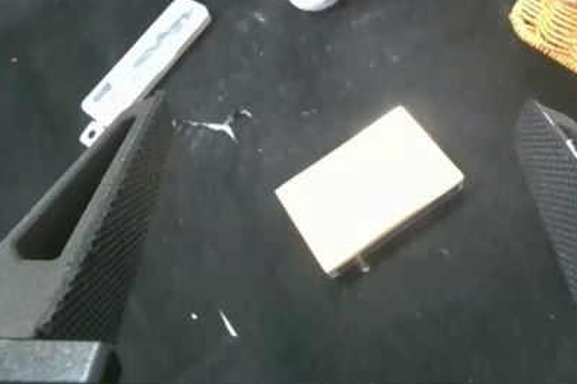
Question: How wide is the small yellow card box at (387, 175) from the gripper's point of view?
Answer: roughly 0.062 m

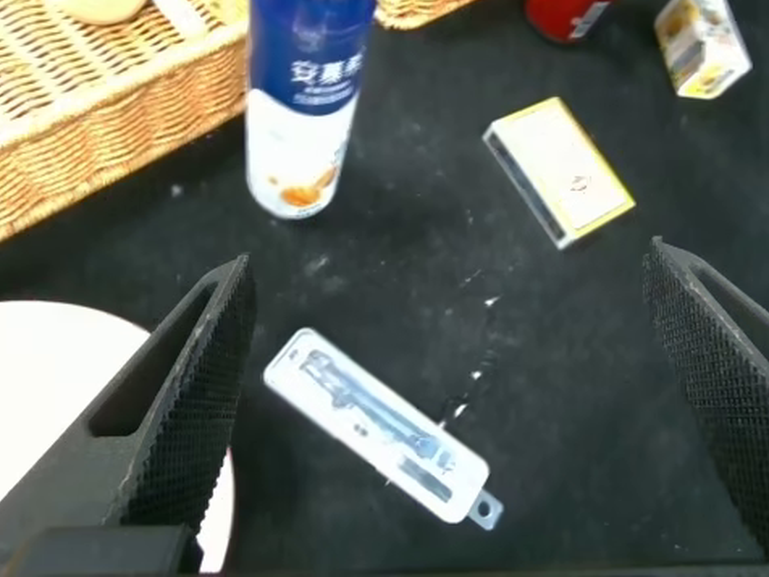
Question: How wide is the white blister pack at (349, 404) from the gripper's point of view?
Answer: roughly 0.036 m

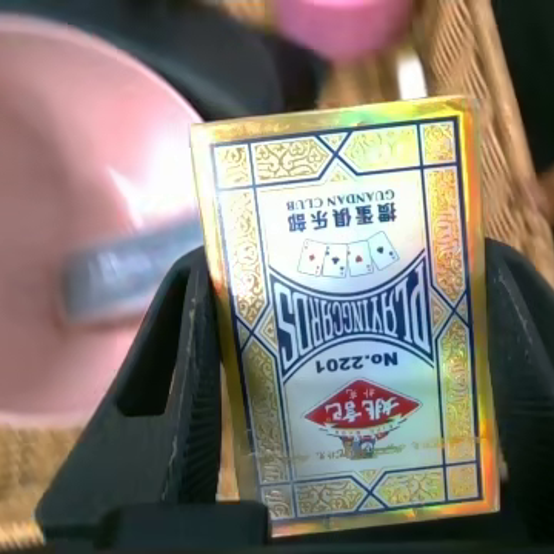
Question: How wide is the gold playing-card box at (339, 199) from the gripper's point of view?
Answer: roughly 0.056 m

